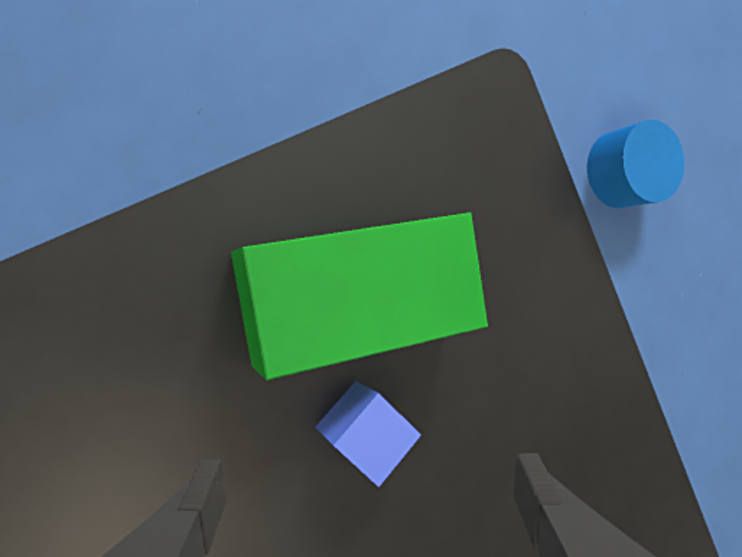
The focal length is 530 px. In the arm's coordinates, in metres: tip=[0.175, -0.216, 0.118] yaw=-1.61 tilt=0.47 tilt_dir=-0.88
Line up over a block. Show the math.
Block: pixel (368, 432)
Where the gripper would land: (301, 412)
Offset right in the picture: about 0.024 m
Offset up in the picture: about -0.004 m
Picture right, in the arm's axes = (cos(yaw), sin(yaw)) = (cos(-1.61), sin(-1.61)) = (-0.039, -0.999)
Picture up, in the arm's axes = (-sin(yaw), cos(yaw)) = (0.999, -0.039)
Move = offset right * picture right + offset up * picture up = 0.024 * (-0.039, -0.999) + (-0.004) * (0.999, -0.039) = (-0.005, -0.024) m
Target = tip + move = (0.175, -0.216) + (-0.005, -0.024) = (0.170, -0.240) m
Length of the move = sqrt((-0.005)^2 + (-0.024)^2) = 0.025 m
Lined up before moving (within 0.02 m)? 0.025 >= 0.02, so no
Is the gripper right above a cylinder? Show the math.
Cylinder: pixel (635, 165)
Where the gripper would land: (301, 412)
Offset right in the picture: about 0.189 m
Offset up in the picture: about 0.126 m
Picture right, in the arm's axes = (cos(yaw), sin(yaw)) = (cos(-1.61), sin(-1.61)) = (-0.039, -0.999)
Picture up, in the arm's axes = (-sin(yaw), cos(yaw)) = (0.999, -0.039)
Move = offset right * picture right + offset up * picture up = 0.189 * (-0.039, -0.999) + 0.126 * (0.999, -0.039) = (0.119, -0.194) m
Target = tip + move = (0.175, -0.216) + (0.119, -0.194) = (0.294, -0.410) m
Length of the move = sqrt(0.119^2 + (-0.194)^2) = 0.228 m
Lined up (within 0.02 m)? 0.228 >= 0.02, so no
